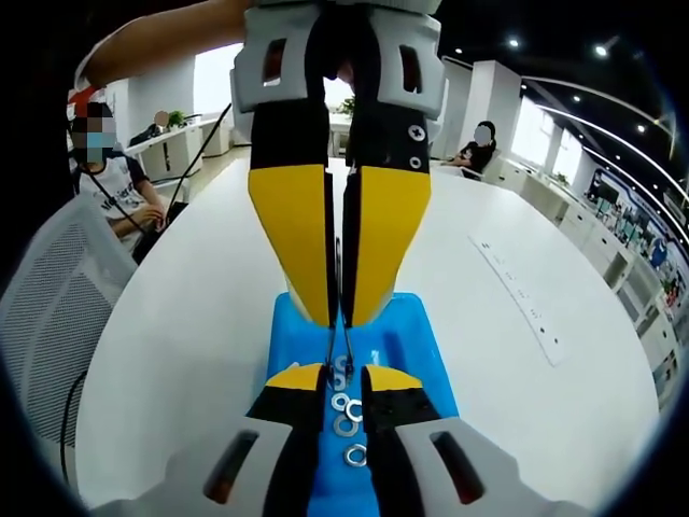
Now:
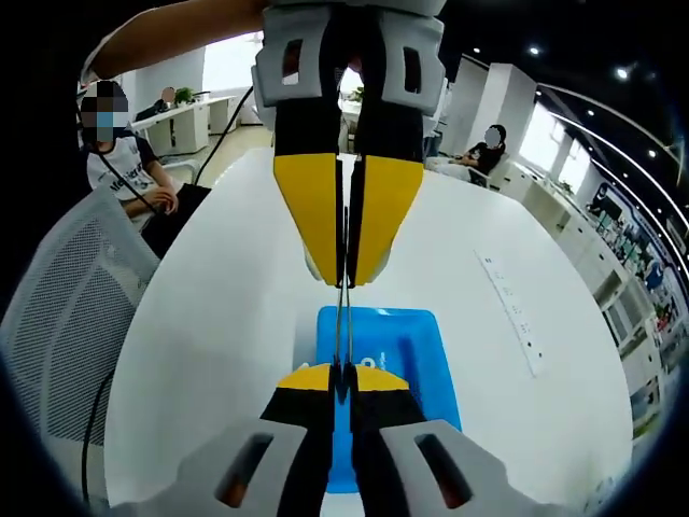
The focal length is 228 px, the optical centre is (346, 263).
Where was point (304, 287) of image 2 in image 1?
[278, 284]
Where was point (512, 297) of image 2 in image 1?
[517, 282]
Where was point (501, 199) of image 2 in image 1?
[496, 191]
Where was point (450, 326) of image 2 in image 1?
[448, 317]
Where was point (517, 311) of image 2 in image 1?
[524, 296]
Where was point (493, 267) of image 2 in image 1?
[492, 252]
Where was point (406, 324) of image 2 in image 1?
[390, 314]
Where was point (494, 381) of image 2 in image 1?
[506, 376]
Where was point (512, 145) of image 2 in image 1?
[503, 142]
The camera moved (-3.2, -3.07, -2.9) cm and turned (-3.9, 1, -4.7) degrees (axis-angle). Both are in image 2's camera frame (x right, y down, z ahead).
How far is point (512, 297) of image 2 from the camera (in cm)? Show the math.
Match in image 1: (517, 282)
Lens distortion: too large to triangulate
Depth by eye ~ 34.7 cm
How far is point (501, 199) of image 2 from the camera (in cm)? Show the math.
Match in image 1: (496, 191)
Lens distortion: too large to triangulate
Depth by eye ~ 76.4 cm
